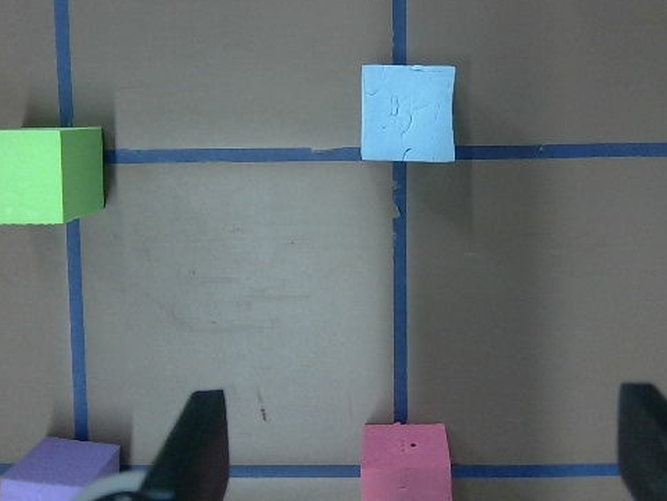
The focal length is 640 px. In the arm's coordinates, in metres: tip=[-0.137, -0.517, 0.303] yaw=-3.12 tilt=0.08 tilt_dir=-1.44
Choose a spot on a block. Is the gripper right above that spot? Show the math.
Block: pixel (406, 99)
Spot straight below the gripper: (393, 236)
Error right in the picture ≈ 0.010 m
Error up in the picture ≈ 0.094 m
Picture right, in the arm's axes = (cos(yaw), sin(yaw)) = (cos(-3.12), sin(-3.12)) = (-1.000, -0.022)
Picture up, in the arm's axes = (-sin(yaw), cos(yaw)) = (0.022, -1.000)
Move = error right × picture right + error up × picture up = 0.010 × (-1.000, -0.022) + 0.094 × (0.022, -1.000) = (-0.008, -0.094) m
Target = tip + move = (-0.137, -0.517) + (-0.008, -0.094) = (-0.145, -0.611) m
Length of the move = √((-0.008)² + (-0.094)²) = 0.094 m
Lined up (within 0.02 m)? 0.094 ≥ 0.02, so no
